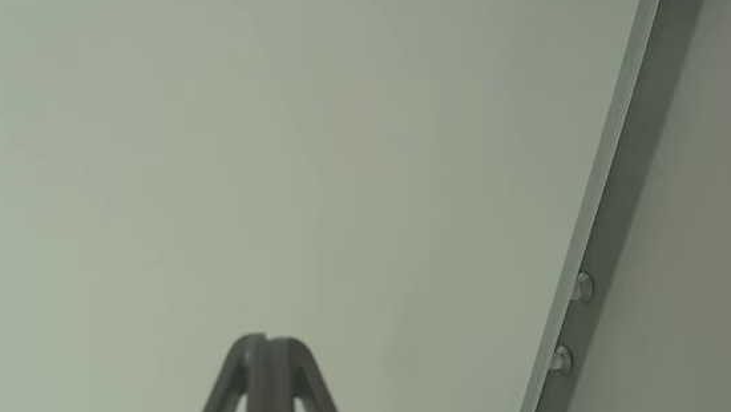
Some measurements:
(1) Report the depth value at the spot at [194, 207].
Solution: 645 mm
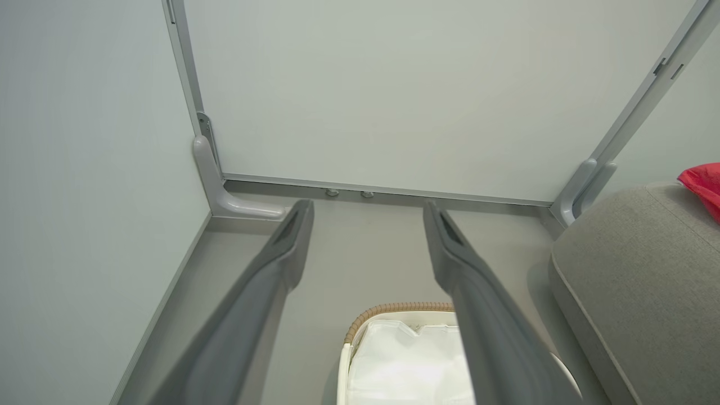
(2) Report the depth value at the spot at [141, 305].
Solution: 374 mm
